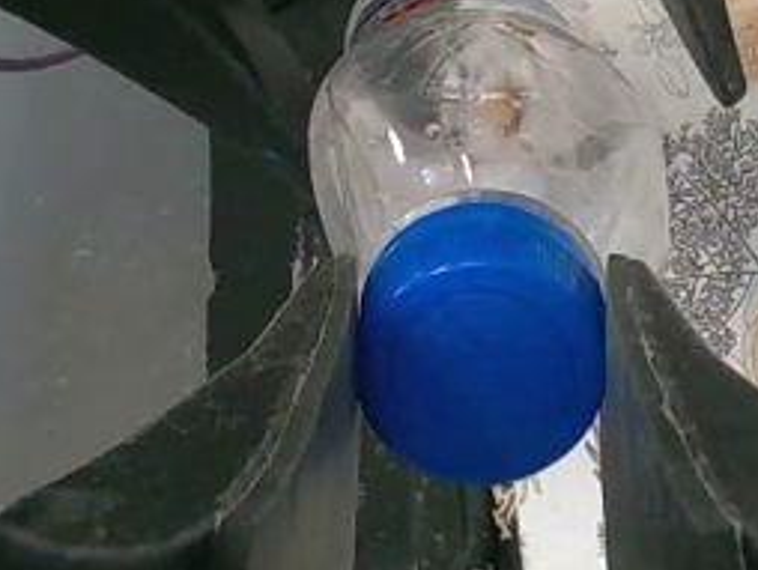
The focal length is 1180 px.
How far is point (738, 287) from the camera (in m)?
0.356
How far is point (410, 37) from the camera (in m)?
0.194
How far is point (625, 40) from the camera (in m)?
0.423
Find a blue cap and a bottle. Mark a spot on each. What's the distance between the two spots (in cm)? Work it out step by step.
Blue cap: pixel (484, 314), depth ≈ 12.9 cm
Bottle: pixel (484, 150), depth ≈ 16.7 cm
Offset in the image plane ≈ 1.7 cm
Depth offset = 16.7 − 12.9 = 3.8 cm
Total distance = √(offset in the image plane² + depth offset²) = √(1.7² + 3.8²) = 4.2 cm
